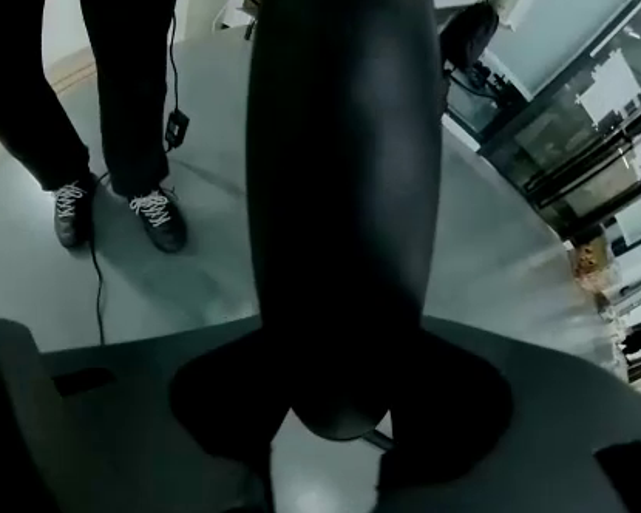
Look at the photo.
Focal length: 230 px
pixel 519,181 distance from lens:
69.5 inches.
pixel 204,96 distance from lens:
30.9 inches.
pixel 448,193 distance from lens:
49.9 inches.
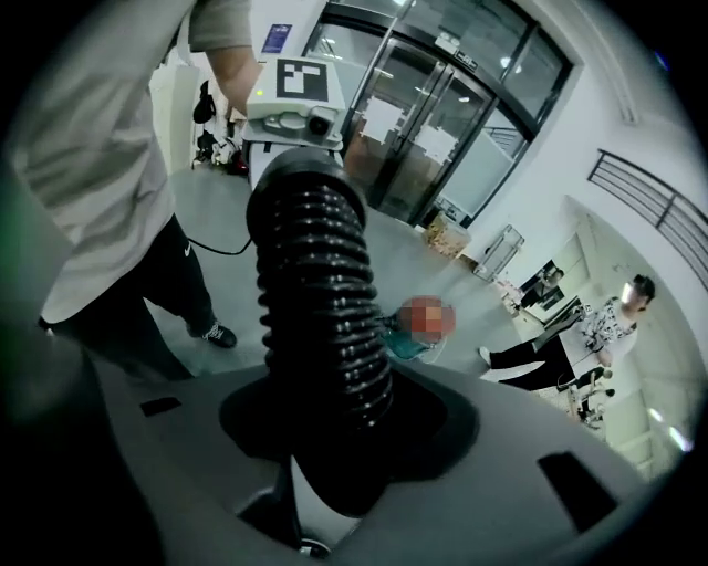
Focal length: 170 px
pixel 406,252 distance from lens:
85.2 inches.
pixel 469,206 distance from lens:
99.2 inches.
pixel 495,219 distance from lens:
88.8 inches.
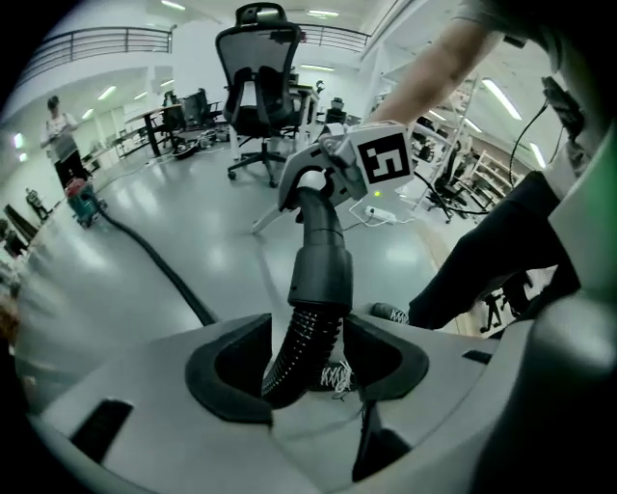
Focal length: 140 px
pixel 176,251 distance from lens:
23.8 inches.
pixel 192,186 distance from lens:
38.9 inches.
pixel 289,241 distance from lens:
29.5 inches.
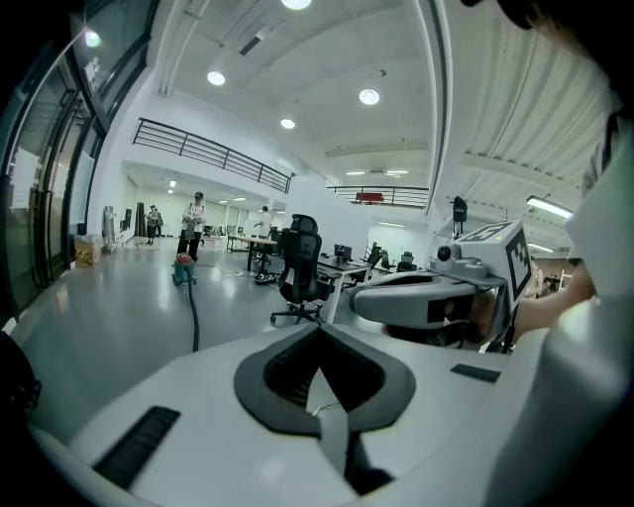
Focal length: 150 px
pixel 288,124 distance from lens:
179.5 inches.
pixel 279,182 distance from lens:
254.9 inches.
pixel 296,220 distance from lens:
53.0 inches.
